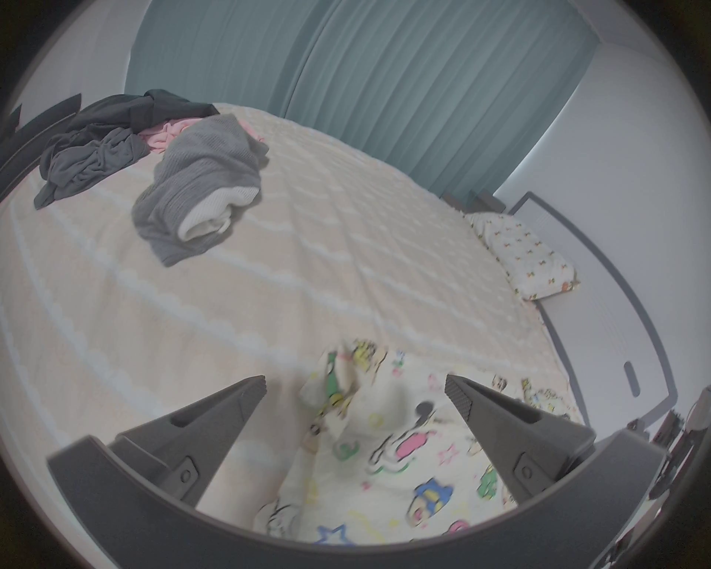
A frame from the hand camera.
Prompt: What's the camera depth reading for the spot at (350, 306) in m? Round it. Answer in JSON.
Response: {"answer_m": 0.22}

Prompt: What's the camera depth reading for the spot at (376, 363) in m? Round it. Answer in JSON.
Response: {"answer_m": 0.15}

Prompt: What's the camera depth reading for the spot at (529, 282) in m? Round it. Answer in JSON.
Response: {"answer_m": 0.65}

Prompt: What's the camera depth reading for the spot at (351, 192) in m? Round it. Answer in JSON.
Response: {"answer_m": 0.44}

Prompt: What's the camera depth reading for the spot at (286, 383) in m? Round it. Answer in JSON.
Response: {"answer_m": 0.14}

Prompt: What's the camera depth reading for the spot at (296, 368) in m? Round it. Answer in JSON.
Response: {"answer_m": 0.15}

